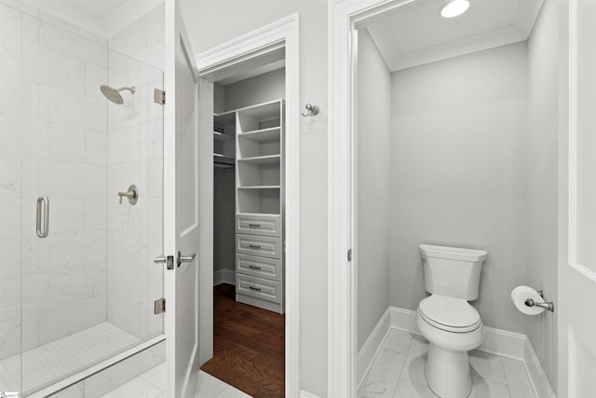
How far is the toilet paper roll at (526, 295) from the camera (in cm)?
140.8
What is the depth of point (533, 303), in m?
1.323
